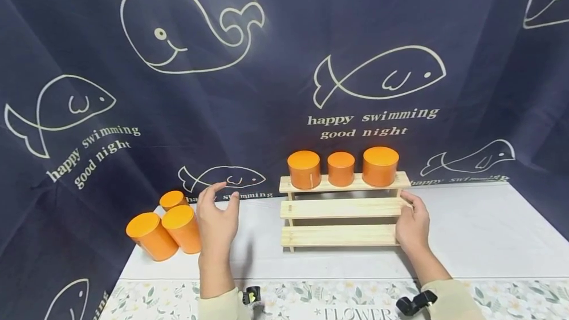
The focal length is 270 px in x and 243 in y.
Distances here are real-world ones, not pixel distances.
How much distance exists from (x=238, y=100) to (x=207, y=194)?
0.210 m

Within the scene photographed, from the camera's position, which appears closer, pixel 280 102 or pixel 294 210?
pixel 280 102

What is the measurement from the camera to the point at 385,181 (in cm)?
60.5

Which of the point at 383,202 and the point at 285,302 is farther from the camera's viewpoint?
the point at 383,202

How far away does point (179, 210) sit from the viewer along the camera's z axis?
62.4 cm

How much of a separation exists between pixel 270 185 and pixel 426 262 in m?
0.405

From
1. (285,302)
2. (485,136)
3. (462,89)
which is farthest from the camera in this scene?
(485,136)

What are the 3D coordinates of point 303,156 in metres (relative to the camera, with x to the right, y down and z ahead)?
(0.044, -0.010, 0.604)

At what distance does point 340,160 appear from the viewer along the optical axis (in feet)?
1.964

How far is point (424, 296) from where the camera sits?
17.88 inches

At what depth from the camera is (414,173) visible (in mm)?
702

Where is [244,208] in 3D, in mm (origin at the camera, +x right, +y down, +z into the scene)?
(-112, 153, 767)

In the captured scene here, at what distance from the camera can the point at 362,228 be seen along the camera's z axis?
61.4cm

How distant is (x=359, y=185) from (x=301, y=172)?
141 millimetres

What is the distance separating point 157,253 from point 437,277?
0.595m

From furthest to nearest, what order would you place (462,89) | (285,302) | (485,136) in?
(485,136)
(285,302)
(462,89)

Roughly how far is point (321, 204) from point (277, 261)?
17.9 cm

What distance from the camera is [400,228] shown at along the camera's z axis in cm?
54.1

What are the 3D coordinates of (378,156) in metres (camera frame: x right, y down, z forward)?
(0.204, -0.008, 0.582)

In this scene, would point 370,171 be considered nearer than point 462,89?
No

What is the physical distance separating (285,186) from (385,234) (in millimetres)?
254

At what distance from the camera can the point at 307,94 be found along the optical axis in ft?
1.645

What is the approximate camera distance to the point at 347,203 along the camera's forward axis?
638 millimetres
